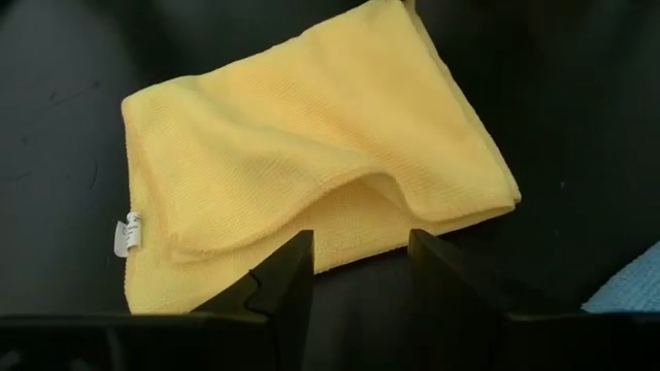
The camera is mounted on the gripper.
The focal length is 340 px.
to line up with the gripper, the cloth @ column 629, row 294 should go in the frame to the left.
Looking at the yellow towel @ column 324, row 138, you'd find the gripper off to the right in this shot.
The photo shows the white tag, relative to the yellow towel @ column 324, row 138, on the left.
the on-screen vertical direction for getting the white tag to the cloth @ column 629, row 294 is down
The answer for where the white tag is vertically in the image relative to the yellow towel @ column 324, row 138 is down.
